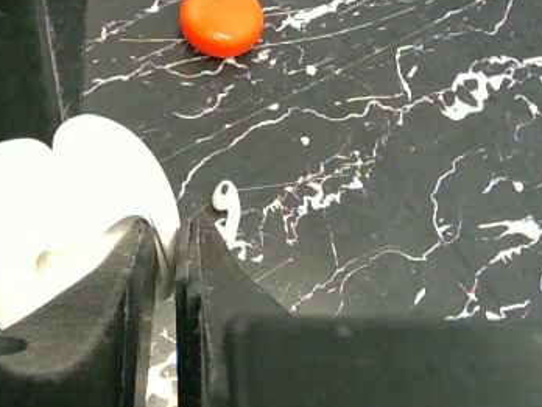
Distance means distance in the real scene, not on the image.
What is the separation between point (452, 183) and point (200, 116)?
14.8 cm

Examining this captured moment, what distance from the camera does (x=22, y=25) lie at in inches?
5.32

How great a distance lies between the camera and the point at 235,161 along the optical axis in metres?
0.34

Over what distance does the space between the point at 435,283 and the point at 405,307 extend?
2.2cm

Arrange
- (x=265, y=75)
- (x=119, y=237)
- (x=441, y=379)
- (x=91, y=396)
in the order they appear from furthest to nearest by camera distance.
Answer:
(x=265, y=75) > (x=119, y=237) > (x=91, y=396) > (x=441, y=379)

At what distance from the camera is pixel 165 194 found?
0.14 m

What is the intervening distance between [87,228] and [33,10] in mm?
51

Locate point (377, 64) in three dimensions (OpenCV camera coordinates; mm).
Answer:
(65, -85, 381)

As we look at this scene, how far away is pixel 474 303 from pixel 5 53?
0.27 m

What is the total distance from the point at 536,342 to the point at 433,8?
1.334ft

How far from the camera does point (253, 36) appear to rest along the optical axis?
1.148 ft

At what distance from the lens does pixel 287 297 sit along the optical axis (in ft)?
1.03

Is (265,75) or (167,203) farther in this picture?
(265,75)

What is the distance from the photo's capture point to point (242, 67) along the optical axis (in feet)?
1.18

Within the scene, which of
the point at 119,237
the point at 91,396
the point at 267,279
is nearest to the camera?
the point at 91,396

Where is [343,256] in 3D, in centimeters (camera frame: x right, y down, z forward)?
(3.7, 2.7, 32.8)

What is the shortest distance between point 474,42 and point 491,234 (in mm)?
131

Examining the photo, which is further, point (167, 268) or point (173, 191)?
point (173, 191)

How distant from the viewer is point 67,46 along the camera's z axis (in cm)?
13.8

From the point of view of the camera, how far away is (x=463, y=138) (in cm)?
37.3

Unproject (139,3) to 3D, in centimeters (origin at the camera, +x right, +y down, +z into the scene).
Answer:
(-8.0, -12.2, 36.1)

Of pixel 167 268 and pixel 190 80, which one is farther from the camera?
pixel 190 80

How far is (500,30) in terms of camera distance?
16.25 inches
